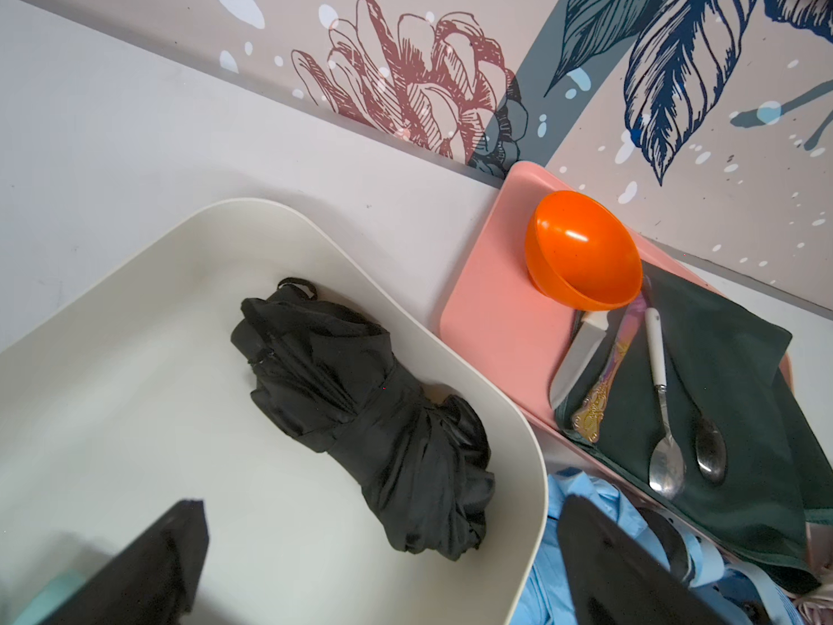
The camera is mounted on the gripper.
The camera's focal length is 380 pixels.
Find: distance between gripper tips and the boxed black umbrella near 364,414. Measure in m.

The boxed black umbrella near 364,414 sits 0.119m from the gripper's fingertips.

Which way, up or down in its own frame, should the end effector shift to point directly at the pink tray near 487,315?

In the gripper frame, the vertical direction toward the pink tray near 487,315 is down.

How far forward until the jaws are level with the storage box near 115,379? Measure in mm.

The fingertips would come level with the storage box near 115,379 after a forward move of 128mm.

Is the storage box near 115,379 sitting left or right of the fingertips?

Relative to my fingers, the storage box near 115,379 is on my left.

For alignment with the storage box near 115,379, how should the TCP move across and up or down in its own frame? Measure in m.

In the gripper's own frame, pointing the fingers straight at the storage box near 115,379 calls for a shift of 0.168m to the left and 0.060m down.

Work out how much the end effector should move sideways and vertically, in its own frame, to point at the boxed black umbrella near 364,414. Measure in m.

Aligning the claw with the boxed black umbrella near 364,414 in the gripper frame takes 0.011m to the left and 0.062m down.

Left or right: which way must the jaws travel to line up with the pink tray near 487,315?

The pink tray near 487,315 is positioned to the gripper's right.

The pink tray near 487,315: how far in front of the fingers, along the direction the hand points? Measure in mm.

The fingertips would come level with the pink tray near 487,315 after a forward move of 237mm.

